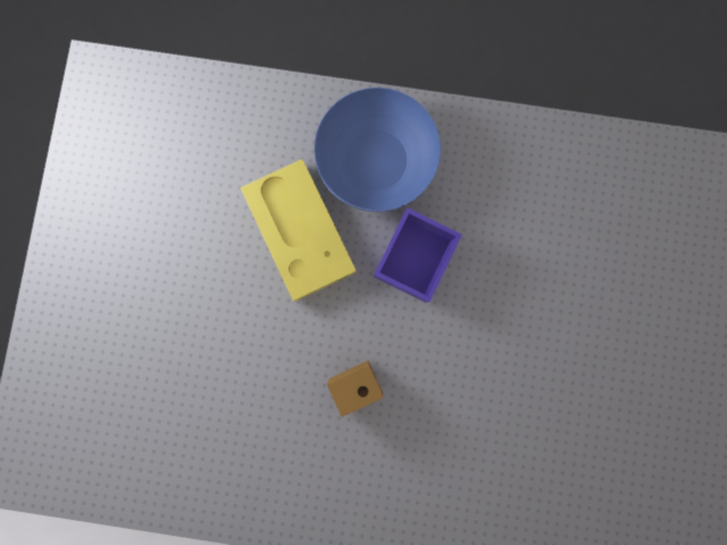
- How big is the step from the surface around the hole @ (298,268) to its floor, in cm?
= 0.5
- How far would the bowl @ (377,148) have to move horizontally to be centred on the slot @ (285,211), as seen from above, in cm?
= 19.0
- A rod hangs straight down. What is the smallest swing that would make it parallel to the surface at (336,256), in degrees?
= 89
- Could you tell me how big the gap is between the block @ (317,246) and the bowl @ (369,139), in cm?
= 1.8
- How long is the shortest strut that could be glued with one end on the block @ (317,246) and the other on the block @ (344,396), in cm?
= 14.9
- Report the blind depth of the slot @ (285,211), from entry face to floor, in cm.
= 0.8
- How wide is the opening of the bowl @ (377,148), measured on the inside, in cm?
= 21.2
